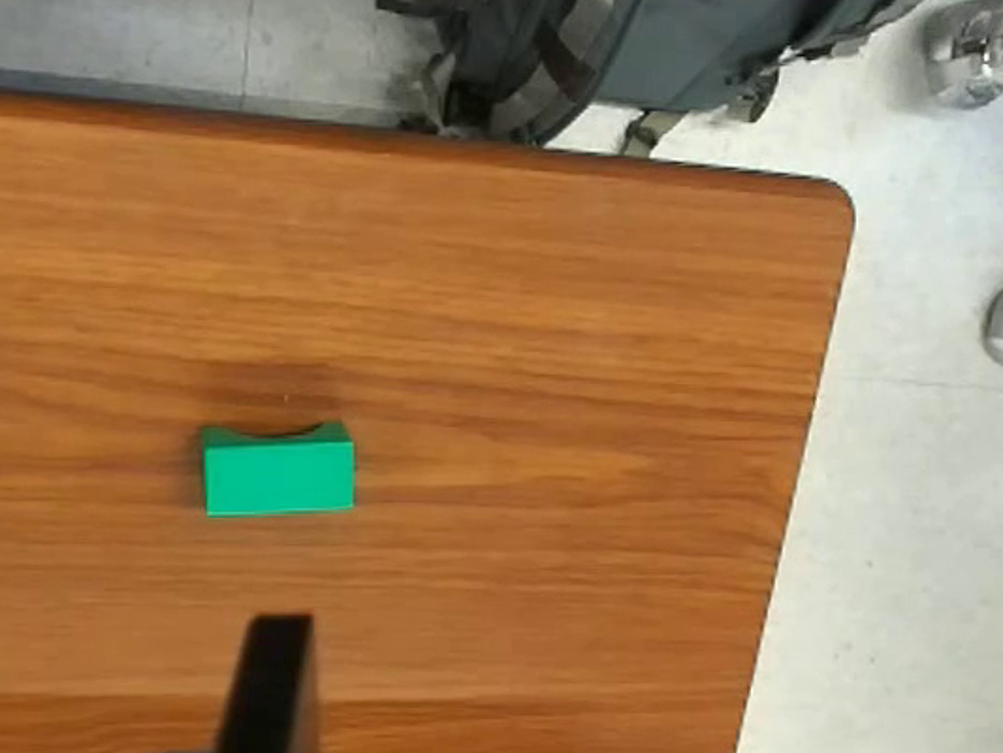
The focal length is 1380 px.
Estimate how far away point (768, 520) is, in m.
0.627
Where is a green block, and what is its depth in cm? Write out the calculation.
Position in the image: (277, 477)
Edge pixels: (204, 473), (355, 468)
Size in pixels = √((355 - 204)² + (473 - 468)²) = 151 px
Physical size ≈ 5.8 cm
Distance = focal length × physical size / size in pixels = 1380 × 5.8 / 151 = 53.0 cm
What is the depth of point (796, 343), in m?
0.598
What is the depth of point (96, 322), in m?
0.534
